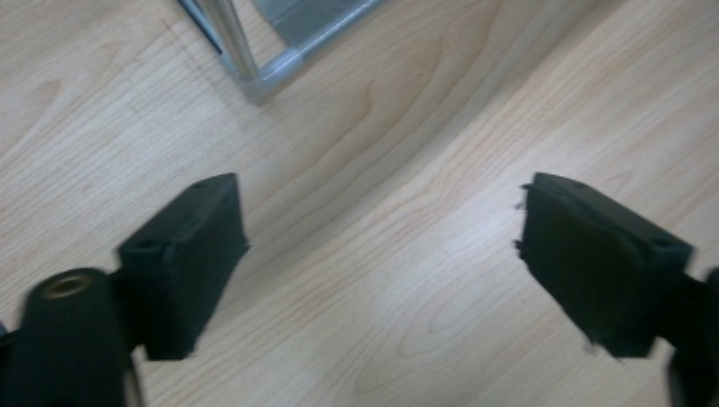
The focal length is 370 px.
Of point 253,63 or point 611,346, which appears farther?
point 253,63

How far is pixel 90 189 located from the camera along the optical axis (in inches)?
7.42

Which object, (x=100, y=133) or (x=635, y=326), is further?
(x=100, y=133)

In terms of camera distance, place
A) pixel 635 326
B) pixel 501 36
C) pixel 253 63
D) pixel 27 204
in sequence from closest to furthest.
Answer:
1. pixel 635 326
2. pixel 253 63
3. pixel 27 204
4. pixel 501 36

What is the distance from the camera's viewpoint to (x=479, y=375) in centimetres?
20.5

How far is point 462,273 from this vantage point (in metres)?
0.21

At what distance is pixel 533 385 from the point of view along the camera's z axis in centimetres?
20.8

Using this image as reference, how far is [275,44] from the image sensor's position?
0.657 ft

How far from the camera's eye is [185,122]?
0.20 m

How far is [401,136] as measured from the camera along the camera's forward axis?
8.12 inches

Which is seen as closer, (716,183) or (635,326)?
(635,326)

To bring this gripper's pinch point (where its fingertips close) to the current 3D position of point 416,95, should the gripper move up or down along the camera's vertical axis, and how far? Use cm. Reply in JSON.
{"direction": "up", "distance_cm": 5.6}

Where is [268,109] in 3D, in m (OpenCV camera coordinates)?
(-0.049, -0.051, 0.199)

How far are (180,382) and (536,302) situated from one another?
0.652ft

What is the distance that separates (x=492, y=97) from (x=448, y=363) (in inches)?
6.04

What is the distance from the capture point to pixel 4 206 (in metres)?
0.18

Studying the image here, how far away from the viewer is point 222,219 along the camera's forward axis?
0.09 metres

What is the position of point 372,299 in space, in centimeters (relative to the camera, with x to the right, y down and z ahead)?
(0.7, 5.2, 20.1)

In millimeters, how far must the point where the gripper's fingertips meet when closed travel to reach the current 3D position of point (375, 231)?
97

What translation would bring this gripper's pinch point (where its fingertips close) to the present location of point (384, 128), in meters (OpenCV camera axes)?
(0.009, -0.038, 0.098)

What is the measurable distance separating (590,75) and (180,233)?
0.799 feet

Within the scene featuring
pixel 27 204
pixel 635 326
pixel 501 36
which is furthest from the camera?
pixel 501 36

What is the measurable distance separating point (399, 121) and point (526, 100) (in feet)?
0.25

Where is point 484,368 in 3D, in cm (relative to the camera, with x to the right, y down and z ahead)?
(7.0, 9.3, 20.6)

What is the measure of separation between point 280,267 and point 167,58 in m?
0.13

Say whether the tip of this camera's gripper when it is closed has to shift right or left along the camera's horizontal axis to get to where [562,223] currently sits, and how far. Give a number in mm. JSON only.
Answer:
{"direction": "right", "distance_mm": 43}

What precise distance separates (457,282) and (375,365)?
2.51 inches
